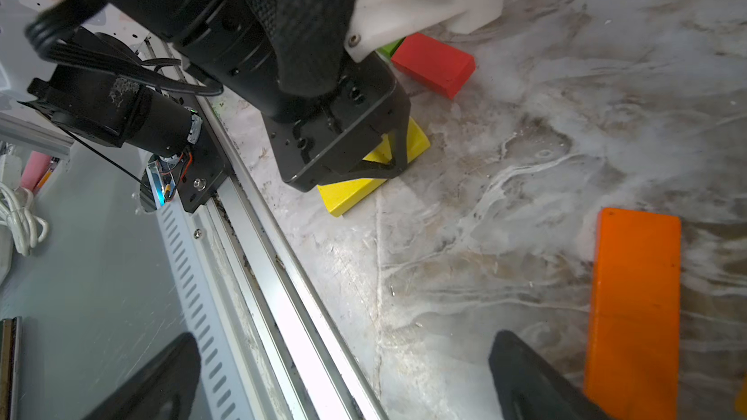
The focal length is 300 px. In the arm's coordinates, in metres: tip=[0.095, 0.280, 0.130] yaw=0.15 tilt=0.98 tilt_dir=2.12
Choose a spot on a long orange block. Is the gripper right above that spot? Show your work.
Long orange block: pixel (631, 317)
Going straight down, the gripper lands at: (440, 334)
Error right in the picture ≈ 0.090 m
Error up in the picture ≈ 0.010 m
Picture right, in the arm's axes = (cos(yaw), sin(yaw)) = (cos(0.15), sin(0.15)) = (0.989, 0.149)
Picture up, in the arm's axes = (-sin(yaw), cos(yaw)) = (-0.149, 0.989)
Move = error right × picture right + error up × picture up = 0.090 × (0.989, 0.149) + 0.010 × (-0.149, 0.989) = (0.088, 0.023) m
New position = tip + move = (0.095, 0.280) + (0.088, 0.023) = (0.183, 0.303) m
Length of the move = √(0.088² + 0.023²) = 0.091 m
Lined up (within 0.02 m)? 0.091 ≥ 0.02, so no
